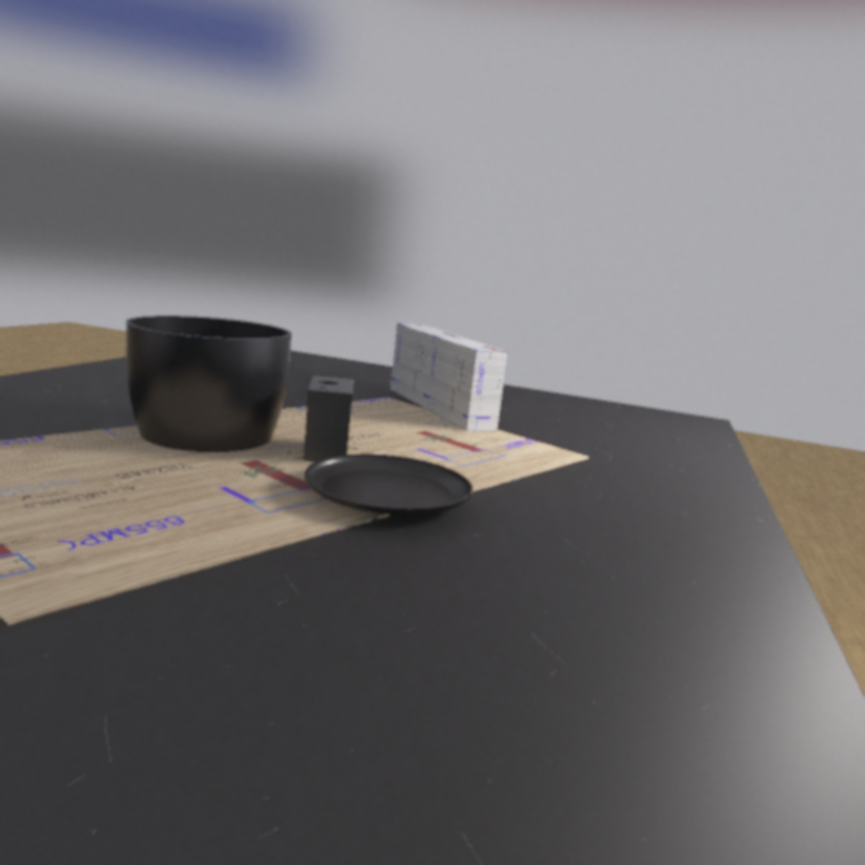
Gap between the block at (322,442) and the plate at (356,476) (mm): 12 mm
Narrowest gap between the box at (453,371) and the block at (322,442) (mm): 166 mm
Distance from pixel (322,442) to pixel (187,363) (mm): 135 mm
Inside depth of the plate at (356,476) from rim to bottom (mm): 10 mm
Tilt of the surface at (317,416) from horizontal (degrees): 90 deg
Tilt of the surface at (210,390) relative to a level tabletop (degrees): 86 deg
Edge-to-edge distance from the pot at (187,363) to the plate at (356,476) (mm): 84 mm
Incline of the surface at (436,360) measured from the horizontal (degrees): 90 deg
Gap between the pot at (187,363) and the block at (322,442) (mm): 23 mm
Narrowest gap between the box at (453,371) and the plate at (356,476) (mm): 188 mm
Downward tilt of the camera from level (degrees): 14 deg
